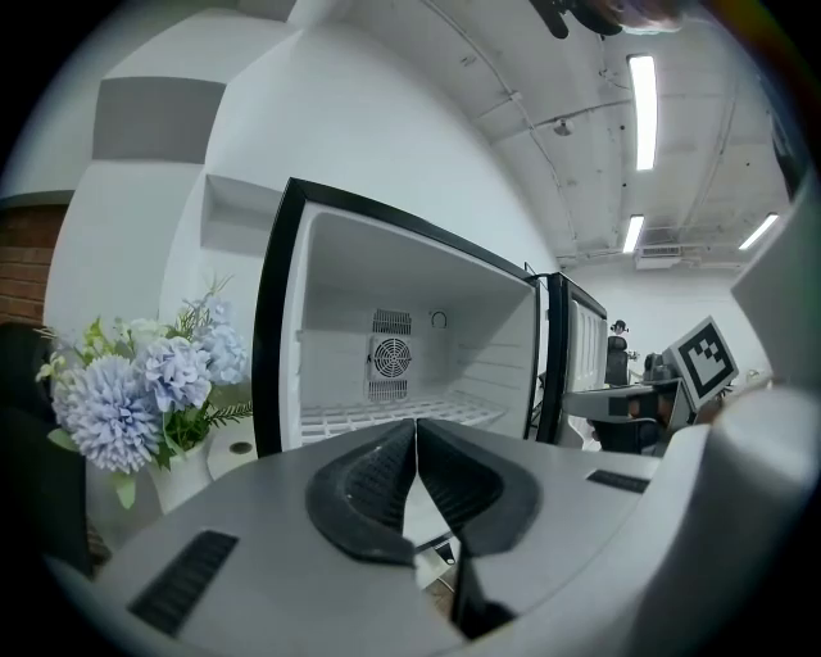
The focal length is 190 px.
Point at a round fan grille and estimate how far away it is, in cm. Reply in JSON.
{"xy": [391, 361], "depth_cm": 39.3}
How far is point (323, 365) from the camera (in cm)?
32.7
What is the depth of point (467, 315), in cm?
45.0
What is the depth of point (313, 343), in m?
0.319
